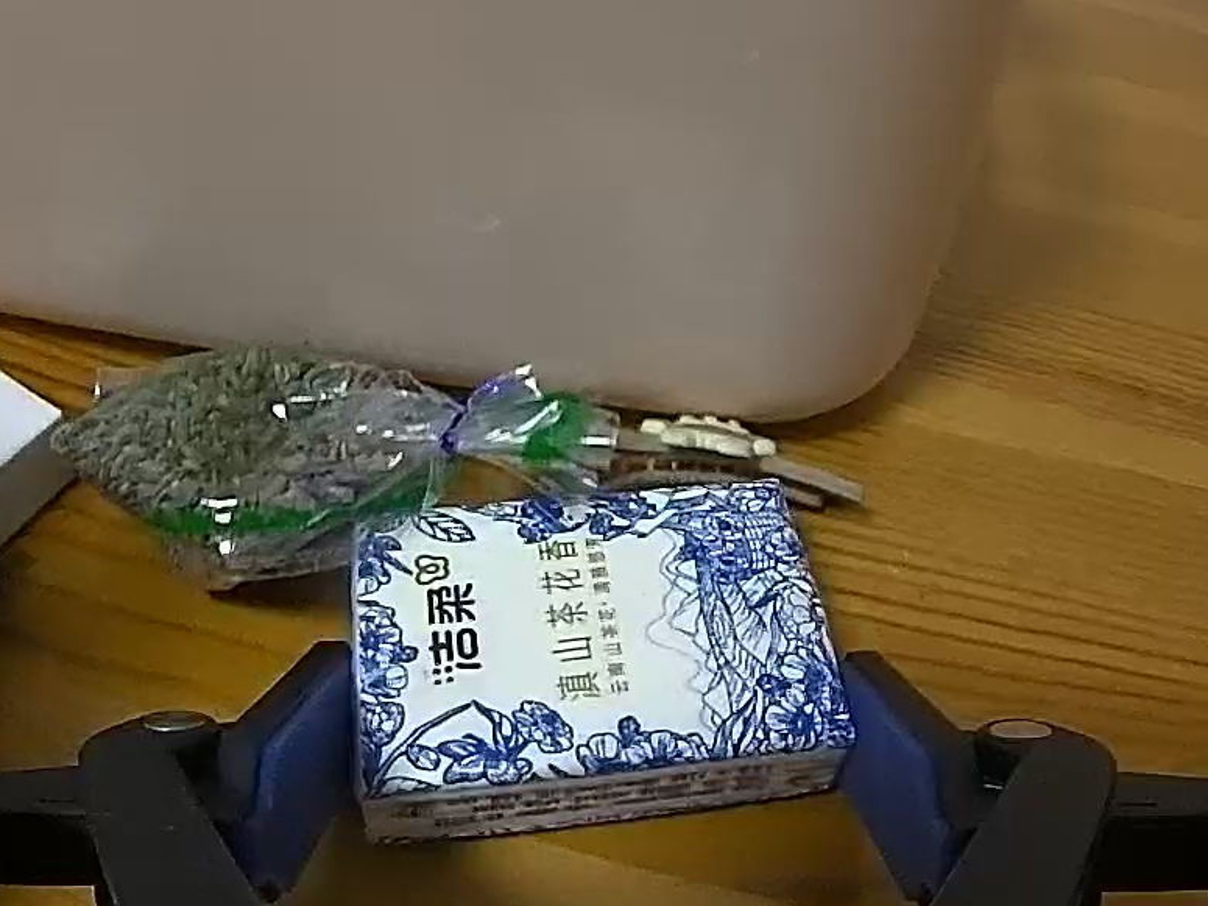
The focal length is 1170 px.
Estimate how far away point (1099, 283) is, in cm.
24.5
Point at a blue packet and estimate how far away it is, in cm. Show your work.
Pixel: (596, 655)
Endpoints: (358, 678), (830, 635)
Apparent span = √((830 − 358)² + (678 − 635)²) = 474 px
True span ≈ 5.6 cm
Depth = focal length × true span ÷ apparent span = 1170 × 5.6 ÷ 474 = 13.8 cm
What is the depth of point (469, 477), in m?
0.167
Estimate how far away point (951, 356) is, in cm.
22.5
